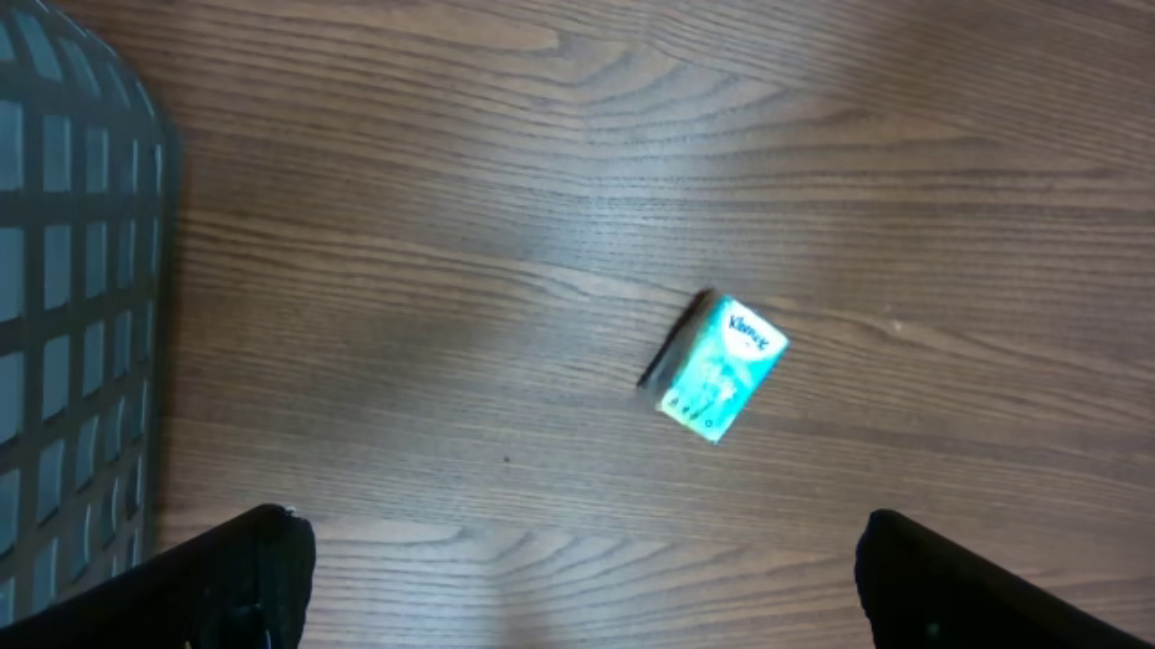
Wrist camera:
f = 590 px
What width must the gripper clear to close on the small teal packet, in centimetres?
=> 5.3
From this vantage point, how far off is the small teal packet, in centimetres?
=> 32.4
